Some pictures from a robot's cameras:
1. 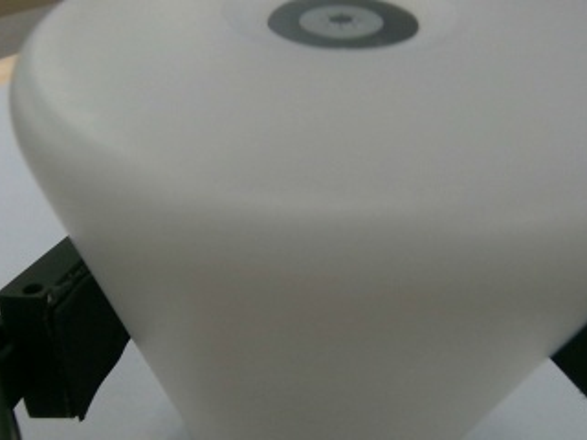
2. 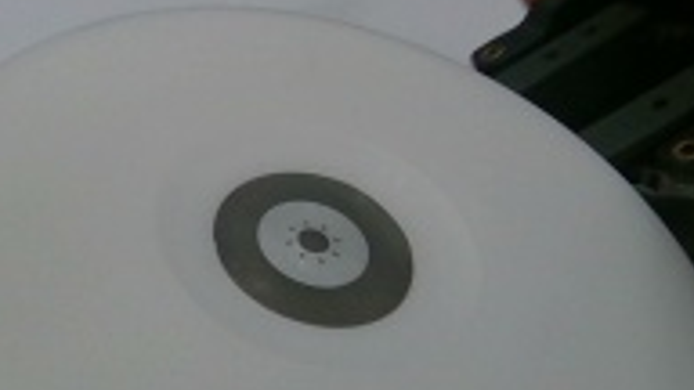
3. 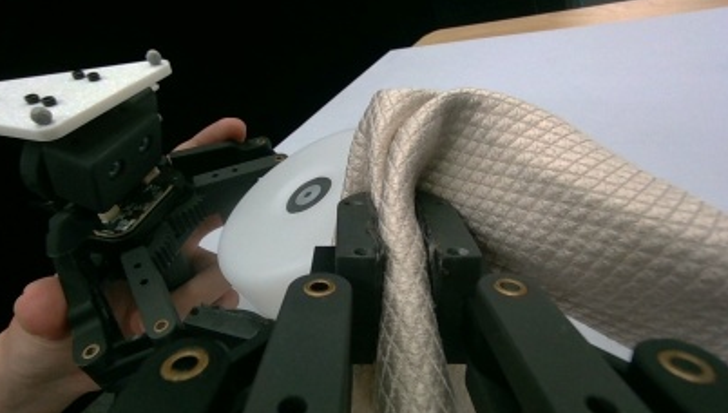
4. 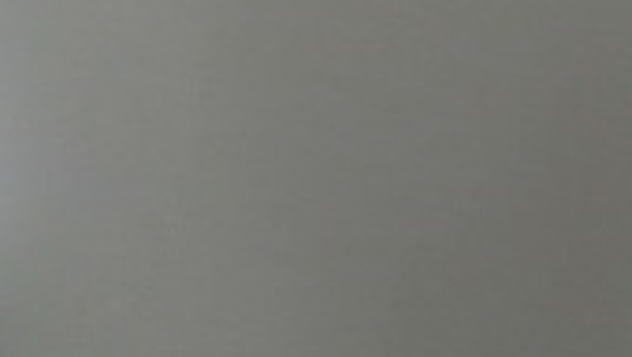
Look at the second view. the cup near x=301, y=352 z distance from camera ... 0.061 meters.
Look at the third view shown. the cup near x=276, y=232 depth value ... 0.123 meters.
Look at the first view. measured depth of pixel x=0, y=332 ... 0.065 meters.
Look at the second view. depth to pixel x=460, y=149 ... 0.082 meters.
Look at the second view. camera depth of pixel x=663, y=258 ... 0.079 meters.
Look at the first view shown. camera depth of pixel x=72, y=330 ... 0.067 meters.
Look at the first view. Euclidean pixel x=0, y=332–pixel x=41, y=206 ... 0.153 meters.
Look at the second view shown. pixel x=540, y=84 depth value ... 0.177 meters.
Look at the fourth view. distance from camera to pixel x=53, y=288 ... 0.062 meters.
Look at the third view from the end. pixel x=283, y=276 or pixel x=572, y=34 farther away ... Pixel x=572, y=34.
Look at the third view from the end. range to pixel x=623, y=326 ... 0.071 meters.
